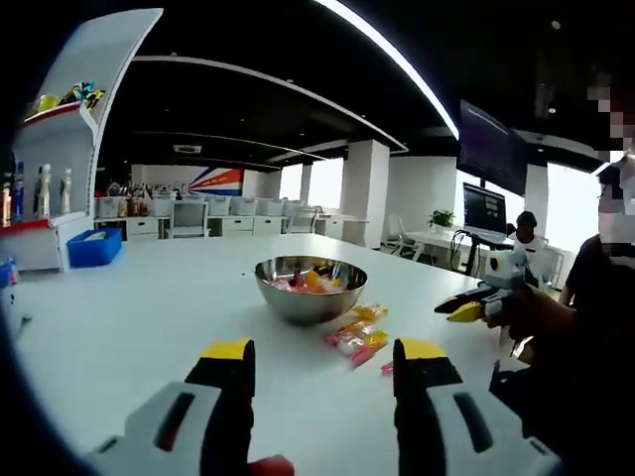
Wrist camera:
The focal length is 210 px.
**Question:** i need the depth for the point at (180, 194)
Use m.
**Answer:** 1.87

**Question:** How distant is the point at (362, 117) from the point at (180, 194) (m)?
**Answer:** 3.22

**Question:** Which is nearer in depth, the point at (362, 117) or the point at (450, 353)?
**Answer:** point at (450, 353)

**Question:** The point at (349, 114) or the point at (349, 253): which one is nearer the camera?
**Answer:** point at (349, 253)

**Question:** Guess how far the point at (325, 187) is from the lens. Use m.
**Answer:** 5.59

